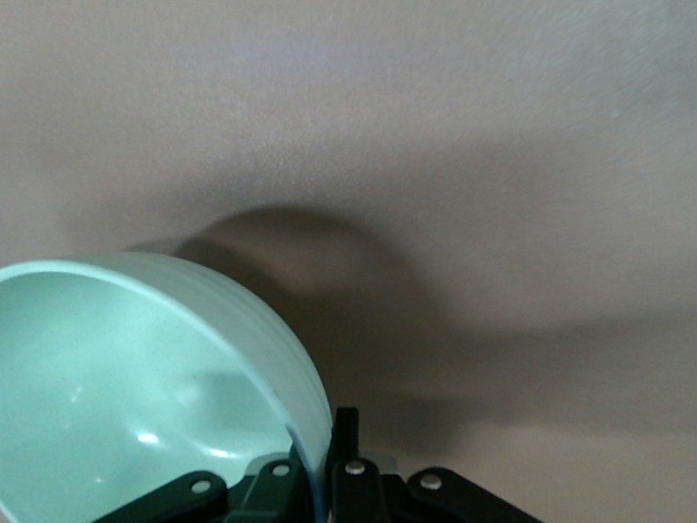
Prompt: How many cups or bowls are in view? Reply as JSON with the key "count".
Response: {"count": 1}

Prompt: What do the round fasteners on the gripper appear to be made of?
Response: Metal

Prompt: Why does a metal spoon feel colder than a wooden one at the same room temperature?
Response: Metal conducts heat away from your hand faster than wood does.

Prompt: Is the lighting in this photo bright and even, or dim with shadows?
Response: Dim with soft shadows

Prompt: Looking at this photo, what's the depth of the green bowl at (135, 382)? Reply in plain English.
Response: 18.6 cm.

Prompt: Estimate the camera's range to point (94, 438). Reply in plain English.
Response: It's about 17.8 cm away.

